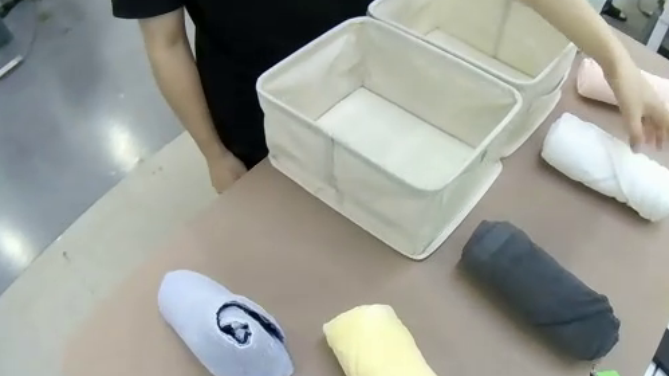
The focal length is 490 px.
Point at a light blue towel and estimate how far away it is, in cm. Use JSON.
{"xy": [236, 339], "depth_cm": 36.3}
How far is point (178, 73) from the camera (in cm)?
68.8
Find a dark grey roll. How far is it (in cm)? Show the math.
Position in the image: (502, 258)
Edges: (471, 236), (612, 347)
Span in pixels = sqrt((612 - 471)^2 + (347 - 236)^2) = 179 px
Real span: about 20.9 cm
Depth = focal length * real span / span in pixels = 490 * 20.9 / 179 = 57.2 cm
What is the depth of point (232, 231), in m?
0.613
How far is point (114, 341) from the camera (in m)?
0.526
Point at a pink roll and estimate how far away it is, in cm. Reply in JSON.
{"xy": [594, 86], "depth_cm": 76.1}
